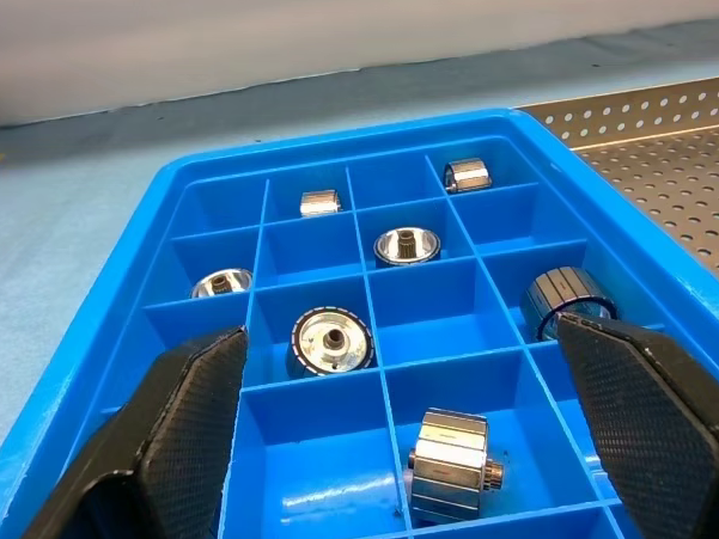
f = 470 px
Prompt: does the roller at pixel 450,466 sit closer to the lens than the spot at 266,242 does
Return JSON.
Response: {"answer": true}

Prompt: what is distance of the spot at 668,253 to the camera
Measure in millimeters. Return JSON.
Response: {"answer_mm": 173}

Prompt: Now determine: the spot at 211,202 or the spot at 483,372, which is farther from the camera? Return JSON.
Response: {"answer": "spot at 211,202"}

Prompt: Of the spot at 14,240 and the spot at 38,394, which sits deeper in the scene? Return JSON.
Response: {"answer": "spot at 14,240"}

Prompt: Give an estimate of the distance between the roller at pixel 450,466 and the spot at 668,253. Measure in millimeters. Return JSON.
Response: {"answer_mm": 112}

